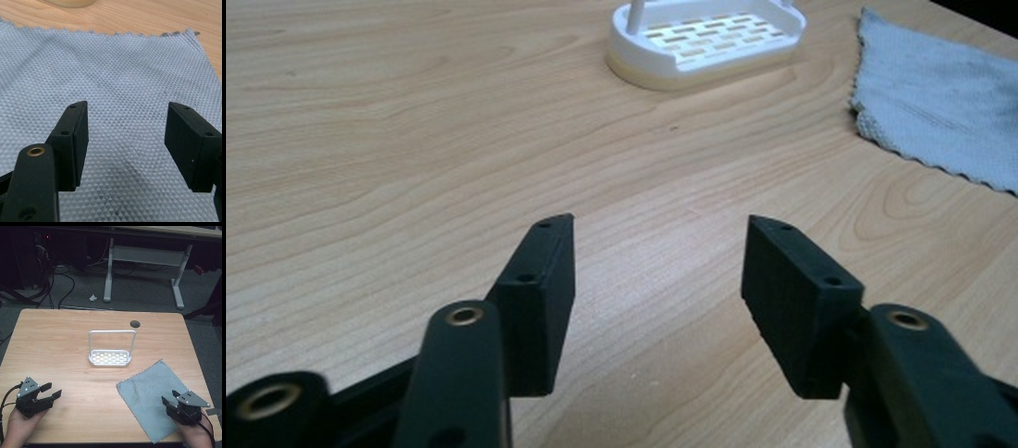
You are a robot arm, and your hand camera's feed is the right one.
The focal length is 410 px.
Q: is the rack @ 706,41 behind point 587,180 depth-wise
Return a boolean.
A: True
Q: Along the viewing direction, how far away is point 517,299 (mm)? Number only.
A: 72
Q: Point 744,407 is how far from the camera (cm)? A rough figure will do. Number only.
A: 14
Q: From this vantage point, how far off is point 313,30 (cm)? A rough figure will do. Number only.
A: 24
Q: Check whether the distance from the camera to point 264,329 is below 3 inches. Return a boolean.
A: False
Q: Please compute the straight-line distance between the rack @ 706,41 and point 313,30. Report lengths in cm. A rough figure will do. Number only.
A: 25
